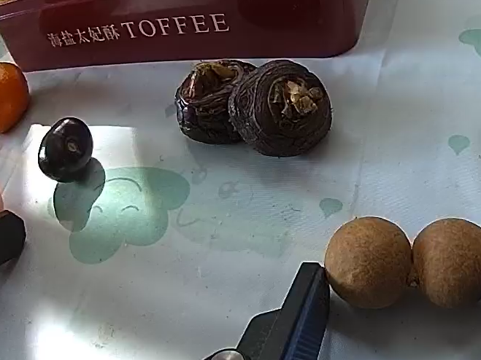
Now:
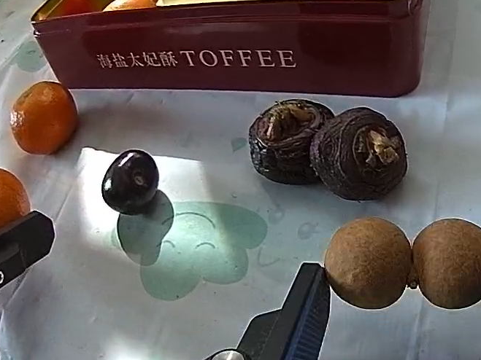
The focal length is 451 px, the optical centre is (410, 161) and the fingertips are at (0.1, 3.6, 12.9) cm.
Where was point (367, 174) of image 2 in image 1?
[283, 126]
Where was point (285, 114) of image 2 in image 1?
[206, 70]
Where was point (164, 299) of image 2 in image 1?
[88, 263]
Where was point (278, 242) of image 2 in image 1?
[199, 202]
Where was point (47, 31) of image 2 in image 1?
[4, 15]
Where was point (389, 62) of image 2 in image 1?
[320, 18]
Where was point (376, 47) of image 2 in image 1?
[308, 3]
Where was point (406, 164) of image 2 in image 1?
[330, 117]
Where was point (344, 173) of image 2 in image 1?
[259, 125]
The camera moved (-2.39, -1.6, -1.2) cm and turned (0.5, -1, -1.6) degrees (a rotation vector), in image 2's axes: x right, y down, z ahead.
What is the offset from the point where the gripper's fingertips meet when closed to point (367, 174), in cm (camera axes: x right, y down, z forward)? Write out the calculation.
In image 1: (283, 126)
Lens distortion: small
Without the rotation = (283, 126) rotated by (-0.5, 1, 1.6) degrees = (293, 127)
Parallax in x = 293 - 367 = -74 px
Pixels from centre = 293 - 410 = -117 px
Depth = (focal length * move right - pixels from centre * move ahead) / parallax = (451 * (-2.39) - (-117) * (-1.2)) / (-74) = (-1077.89 - 140.4) / (-74) = -1218.29 / (-74) = 16.5 cm
Right of the camera = (x - centre x) * depth / focal length = (367 - 410) * 16.5 / 451 = -1.6 cm
Down from the camera = (y - centre y) * depth / focal length = (174 - 161) * 16.5 / 451 = 0.5 cm
Offset = (right, down, depth) - fingertips = (-1.6, 0.5, 16.5) - (0.1, 3.6, 12.9) = (-1.7, -3.1, 3.6) cm
Would closing now pinch that exact spot? no
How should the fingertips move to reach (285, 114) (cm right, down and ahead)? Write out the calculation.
In image 1: (206, 70)
Lens distortion: too large to triangulate
Estimated depth: about 16.5 cm
Right of the camera: about -4.7 cm
Down from the camera: about -1.8 cm
Offset = (right, down, depth) - fingertips = (-4.7, -1.8, 16.5) - (0.1, 3.6, 12.9) = (-4.8, -5.4, 3.6) cm
Would closing now pinch that exact spot? no
